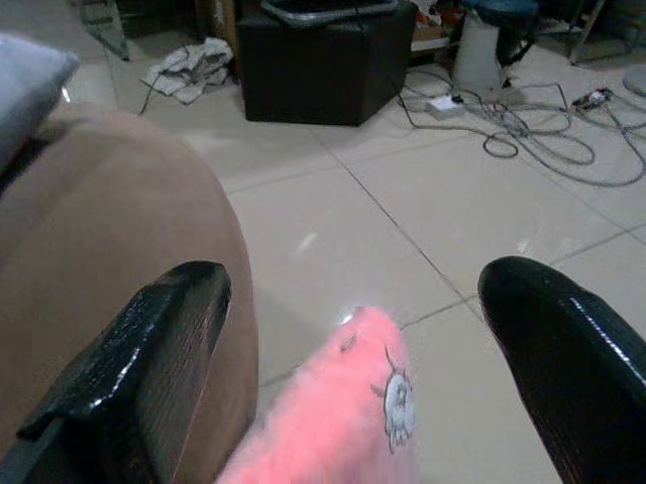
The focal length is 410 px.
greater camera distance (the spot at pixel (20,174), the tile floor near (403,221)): The tile floor near (403,221)
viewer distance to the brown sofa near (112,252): 377 mm
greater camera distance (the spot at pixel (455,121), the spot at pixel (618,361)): The spot at pixel (455,121)
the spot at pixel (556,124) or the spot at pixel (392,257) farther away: The spot at pixel (556,124)
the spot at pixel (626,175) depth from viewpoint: 1260 mm
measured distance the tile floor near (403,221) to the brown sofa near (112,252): 794 mm
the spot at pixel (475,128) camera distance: 1424 mm
